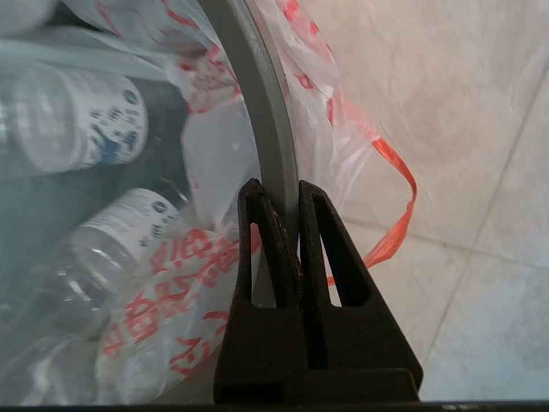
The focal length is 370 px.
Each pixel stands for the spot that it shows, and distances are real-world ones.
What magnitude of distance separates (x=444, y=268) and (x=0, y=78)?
17.60 inches

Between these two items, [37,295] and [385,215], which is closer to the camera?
[37,295]

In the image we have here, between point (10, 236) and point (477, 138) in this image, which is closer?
point (10, 236)

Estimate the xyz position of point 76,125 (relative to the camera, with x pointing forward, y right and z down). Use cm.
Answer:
(20.6, -11.5, -4.7)

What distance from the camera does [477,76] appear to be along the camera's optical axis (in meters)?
0.39

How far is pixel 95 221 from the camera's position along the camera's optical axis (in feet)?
0.76

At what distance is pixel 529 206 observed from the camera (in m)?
0.42

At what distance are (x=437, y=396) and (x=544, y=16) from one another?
46.2 cm

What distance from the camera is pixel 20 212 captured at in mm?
217

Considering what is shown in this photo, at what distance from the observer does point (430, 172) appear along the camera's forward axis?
0.41 meters

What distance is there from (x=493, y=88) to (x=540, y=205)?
14.4 cm

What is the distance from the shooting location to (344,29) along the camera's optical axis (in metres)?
0.37

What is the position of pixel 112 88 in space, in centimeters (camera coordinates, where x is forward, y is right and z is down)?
(22.0, -10.0, -7.2)

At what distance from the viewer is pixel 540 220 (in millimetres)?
426

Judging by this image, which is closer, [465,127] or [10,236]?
[10,236]

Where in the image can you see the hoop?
[270,131]

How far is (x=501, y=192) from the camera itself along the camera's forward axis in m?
0.42

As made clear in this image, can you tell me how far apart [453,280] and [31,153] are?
44.0cm
